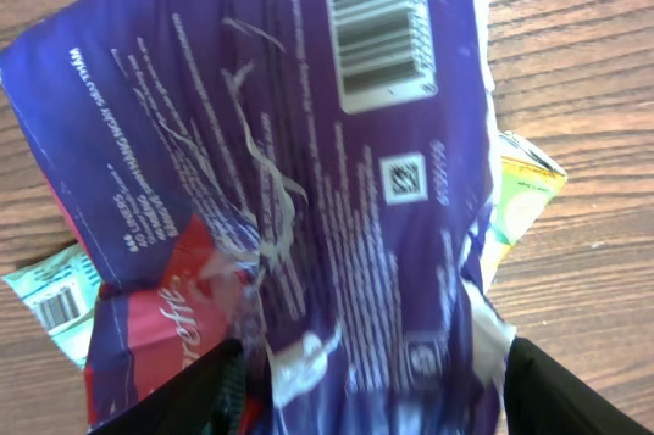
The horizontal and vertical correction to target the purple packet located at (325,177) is 0.9cm to the left and 4.0cm up.
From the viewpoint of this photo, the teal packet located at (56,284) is 16.0cm away.
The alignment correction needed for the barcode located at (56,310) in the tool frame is 12.6cm to the left and 3.0cm down.
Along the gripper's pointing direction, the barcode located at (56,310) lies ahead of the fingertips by 5.6cm.
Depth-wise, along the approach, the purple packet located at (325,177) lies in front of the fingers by 1.8cm.
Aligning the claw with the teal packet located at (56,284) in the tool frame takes 12.7cm to the left and 2.2cm down.
